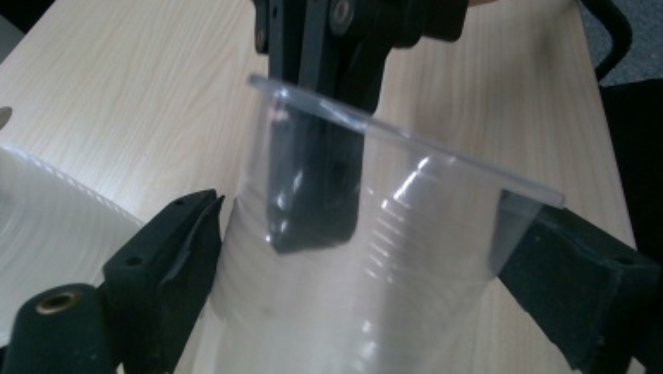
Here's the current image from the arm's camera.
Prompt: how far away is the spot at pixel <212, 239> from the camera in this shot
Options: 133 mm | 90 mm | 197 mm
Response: 90 mm

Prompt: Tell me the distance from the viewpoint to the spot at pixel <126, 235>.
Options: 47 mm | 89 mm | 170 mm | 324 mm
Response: 170 mm

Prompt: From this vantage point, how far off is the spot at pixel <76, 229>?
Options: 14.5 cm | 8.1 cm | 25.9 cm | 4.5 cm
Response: 14.5 cm

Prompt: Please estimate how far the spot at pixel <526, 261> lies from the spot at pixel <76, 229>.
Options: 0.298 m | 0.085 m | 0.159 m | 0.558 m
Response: 0.159 m

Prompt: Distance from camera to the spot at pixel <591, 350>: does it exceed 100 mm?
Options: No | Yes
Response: No

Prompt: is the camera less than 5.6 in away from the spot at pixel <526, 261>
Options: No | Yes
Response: Yes

